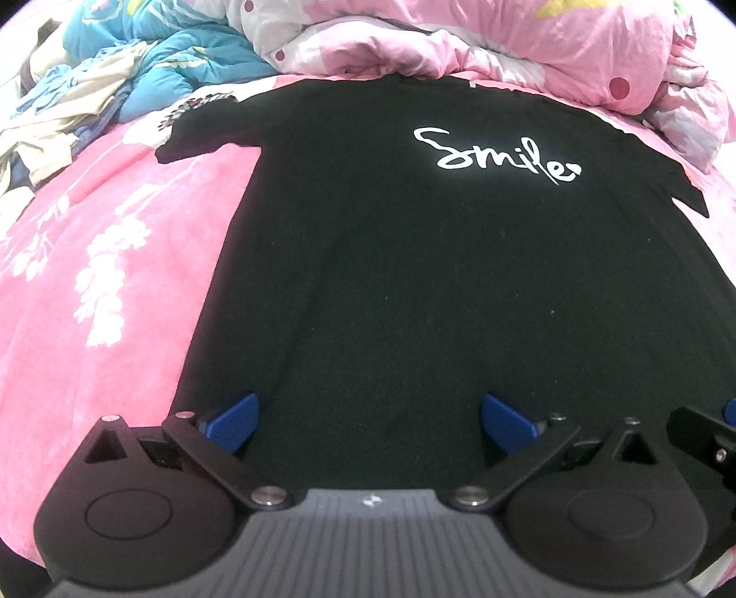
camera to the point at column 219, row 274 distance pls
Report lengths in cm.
Depth: 18 centimeters.
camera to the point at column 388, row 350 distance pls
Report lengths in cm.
Depth: 15 centimeters.
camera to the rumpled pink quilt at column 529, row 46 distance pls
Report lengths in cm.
Depth: 39 centimeters.
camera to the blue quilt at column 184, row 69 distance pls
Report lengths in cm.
Depth: 38 centimeters.
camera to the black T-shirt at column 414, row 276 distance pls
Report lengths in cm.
Depth: 18 centimeters.
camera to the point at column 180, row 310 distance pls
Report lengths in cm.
Depth: 16 centimeters.
